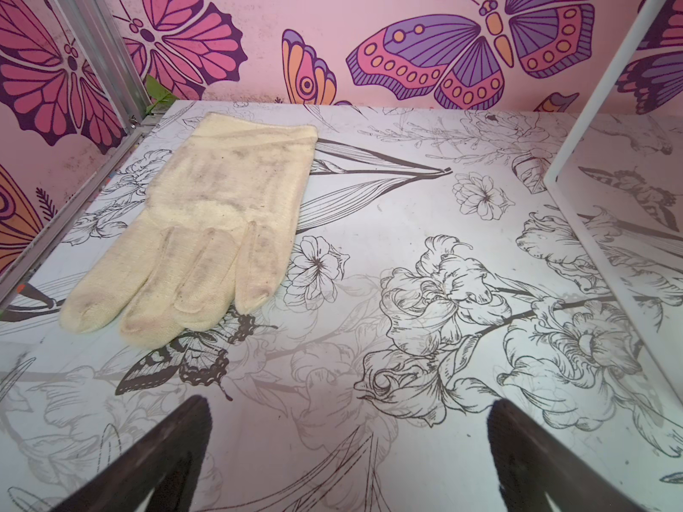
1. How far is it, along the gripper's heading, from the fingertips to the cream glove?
Approximately 13.0cm
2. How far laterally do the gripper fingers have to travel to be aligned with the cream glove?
Left 10.7cm
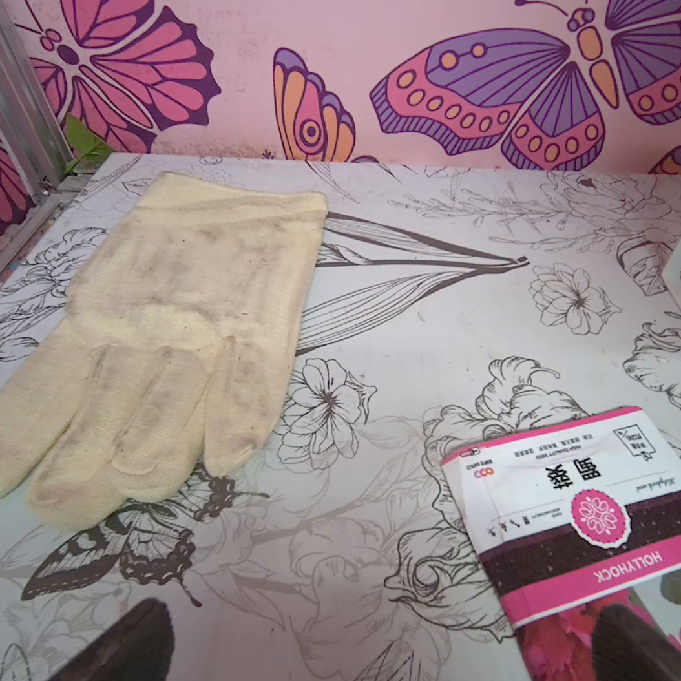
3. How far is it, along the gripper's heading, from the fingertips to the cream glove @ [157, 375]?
Approximately 12.9cm
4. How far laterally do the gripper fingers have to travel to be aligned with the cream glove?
Left 11.1cm
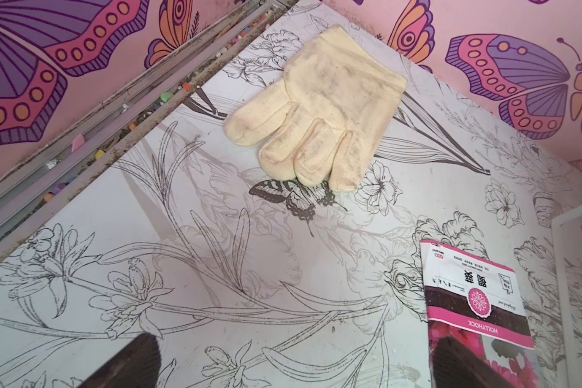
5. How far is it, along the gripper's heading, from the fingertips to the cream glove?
Approximately 26.2cm
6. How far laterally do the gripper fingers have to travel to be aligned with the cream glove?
Right 3.8cm
